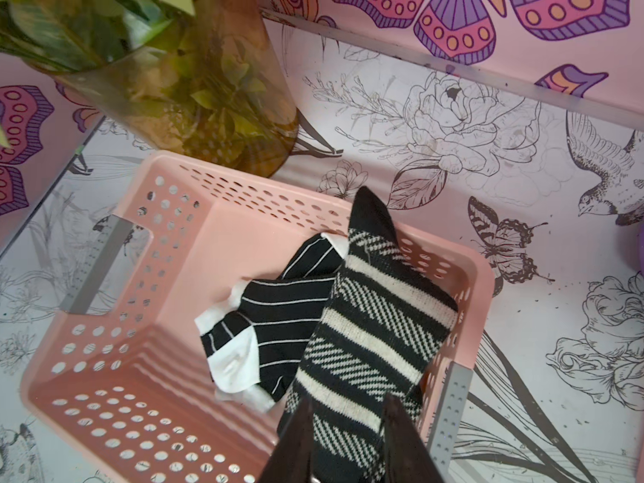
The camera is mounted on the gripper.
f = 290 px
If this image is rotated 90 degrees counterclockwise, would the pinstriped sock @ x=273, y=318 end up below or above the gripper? below
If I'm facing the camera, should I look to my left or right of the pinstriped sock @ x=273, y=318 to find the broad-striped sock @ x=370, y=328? left
